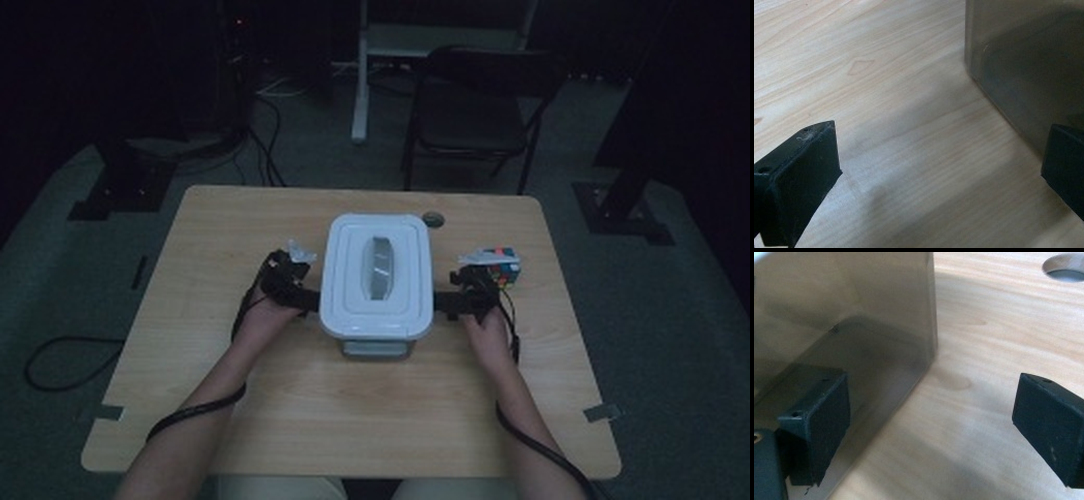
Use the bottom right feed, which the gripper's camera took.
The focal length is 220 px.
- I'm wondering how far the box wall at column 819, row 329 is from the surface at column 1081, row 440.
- 9.2 centimetres
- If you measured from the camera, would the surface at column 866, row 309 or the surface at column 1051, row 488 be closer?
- The surface at column 866, row 309
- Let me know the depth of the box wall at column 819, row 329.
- 8.0 centimetres
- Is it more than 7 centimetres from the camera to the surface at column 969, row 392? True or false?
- True
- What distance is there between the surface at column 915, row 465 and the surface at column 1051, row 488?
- 7.4 centimetres
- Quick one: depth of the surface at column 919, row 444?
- 14.5 centimetres
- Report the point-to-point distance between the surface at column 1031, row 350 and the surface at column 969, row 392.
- 6.0 centimetres
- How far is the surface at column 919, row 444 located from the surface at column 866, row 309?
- 9.3 centimetres
